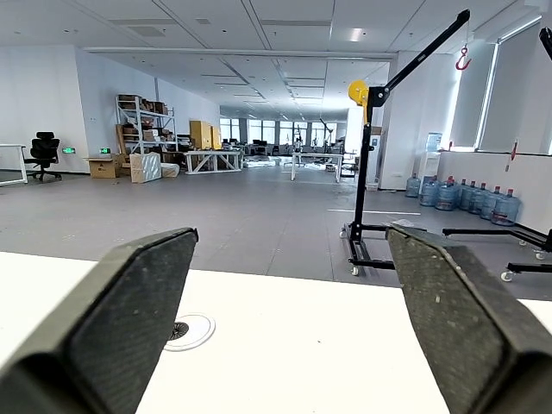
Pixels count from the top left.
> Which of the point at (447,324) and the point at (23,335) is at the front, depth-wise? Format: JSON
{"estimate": "point at (447,324)"}
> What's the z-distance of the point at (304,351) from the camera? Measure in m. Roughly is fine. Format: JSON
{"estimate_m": 0.27}
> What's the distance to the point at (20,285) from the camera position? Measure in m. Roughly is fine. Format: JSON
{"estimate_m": 0.37}
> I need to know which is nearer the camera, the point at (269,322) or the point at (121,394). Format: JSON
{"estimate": "point at (121,394)"}
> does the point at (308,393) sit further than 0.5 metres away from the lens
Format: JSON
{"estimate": false}
